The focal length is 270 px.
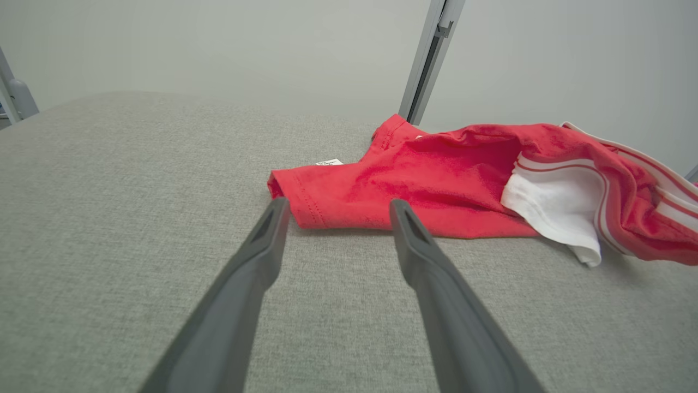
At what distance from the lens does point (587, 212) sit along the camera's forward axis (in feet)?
0.736

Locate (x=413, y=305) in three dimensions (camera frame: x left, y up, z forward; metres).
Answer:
(-0.041, -0.074, 0.168)

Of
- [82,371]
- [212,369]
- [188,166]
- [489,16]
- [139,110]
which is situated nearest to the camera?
[212,369]

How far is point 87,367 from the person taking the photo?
11.8 cm

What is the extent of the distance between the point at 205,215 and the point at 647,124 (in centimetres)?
118.3

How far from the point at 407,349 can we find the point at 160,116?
358 mm

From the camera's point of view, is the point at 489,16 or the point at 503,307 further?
the point at 489,16

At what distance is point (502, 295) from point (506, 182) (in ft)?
0.354

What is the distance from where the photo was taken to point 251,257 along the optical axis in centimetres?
7.4

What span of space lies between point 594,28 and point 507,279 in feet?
2.575

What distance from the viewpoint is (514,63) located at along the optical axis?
0.663 metres

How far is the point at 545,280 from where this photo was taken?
0.197 meters

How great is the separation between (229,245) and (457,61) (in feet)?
2.265

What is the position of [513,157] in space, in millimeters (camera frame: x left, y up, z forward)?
(-150, 28, 240)

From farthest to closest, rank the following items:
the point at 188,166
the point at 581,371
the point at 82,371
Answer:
the point at 188,166 > the point at 581,371 > the point at 82,371

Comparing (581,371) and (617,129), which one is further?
(617,129)

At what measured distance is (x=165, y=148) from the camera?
0.260 metres

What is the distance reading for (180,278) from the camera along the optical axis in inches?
6.21

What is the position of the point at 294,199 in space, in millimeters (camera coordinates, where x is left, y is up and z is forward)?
(37, -8, 183)

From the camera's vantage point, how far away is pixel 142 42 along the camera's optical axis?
582mm

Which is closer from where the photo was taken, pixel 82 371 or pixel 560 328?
pixel 82 371

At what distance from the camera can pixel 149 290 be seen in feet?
0.490
